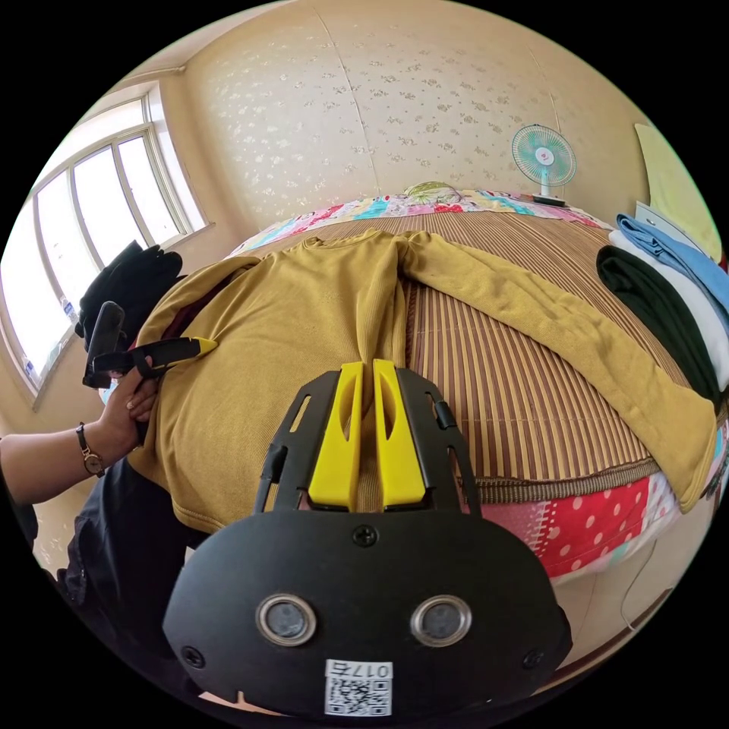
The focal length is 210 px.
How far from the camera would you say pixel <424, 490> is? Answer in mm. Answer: 61
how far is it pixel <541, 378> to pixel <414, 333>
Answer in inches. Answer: 4.7
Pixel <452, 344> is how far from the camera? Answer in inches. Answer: 7.1
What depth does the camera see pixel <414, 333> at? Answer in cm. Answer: 20.0
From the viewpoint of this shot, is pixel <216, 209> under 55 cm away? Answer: nope
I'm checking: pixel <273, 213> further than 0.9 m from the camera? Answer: yep
